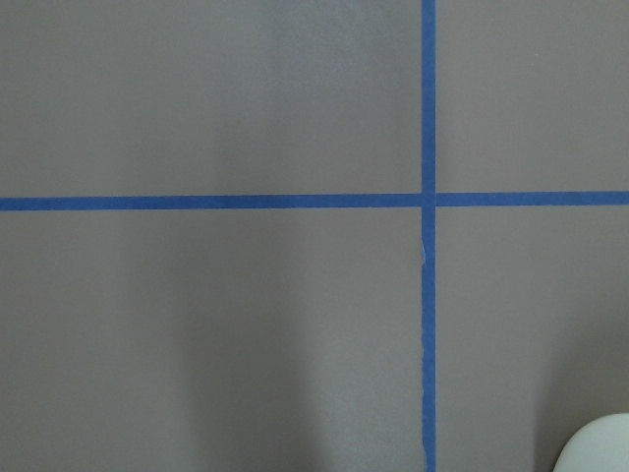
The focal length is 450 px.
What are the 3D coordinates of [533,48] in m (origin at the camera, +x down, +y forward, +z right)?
(-0.134, 0.327, 0.157)

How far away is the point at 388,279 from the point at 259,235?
100 mm

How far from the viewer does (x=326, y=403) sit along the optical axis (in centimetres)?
33.8

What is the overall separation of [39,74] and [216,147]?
0.145m

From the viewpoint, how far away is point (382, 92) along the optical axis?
13.04 inches

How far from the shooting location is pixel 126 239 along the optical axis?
340 millimetres

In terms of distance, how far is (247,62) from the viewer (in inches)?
13.16

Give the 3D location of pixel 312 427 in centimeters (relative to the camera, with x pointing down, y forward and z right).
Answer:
(14.4, 33.9, -0.3)

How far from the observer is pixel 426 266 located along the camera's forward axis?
333mm

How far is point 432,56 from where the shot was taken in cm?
32.9

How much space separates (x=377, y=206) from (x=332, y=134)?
6.3cm

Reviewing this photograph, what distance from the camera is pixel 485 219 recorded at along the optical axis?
1.085ft

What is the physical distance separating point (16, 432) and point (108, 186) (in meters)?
0.202

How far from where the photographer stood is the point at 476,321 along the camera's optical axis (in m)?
0.333

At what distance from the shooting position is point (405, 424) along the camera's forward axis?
33.6 cm

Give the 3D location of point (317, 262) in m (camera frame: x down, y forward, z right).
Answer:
(0.020, 0.336, 0.002)

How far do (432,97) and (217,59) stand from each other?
0.526 ft

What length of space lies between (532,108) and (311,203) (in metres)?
0.174
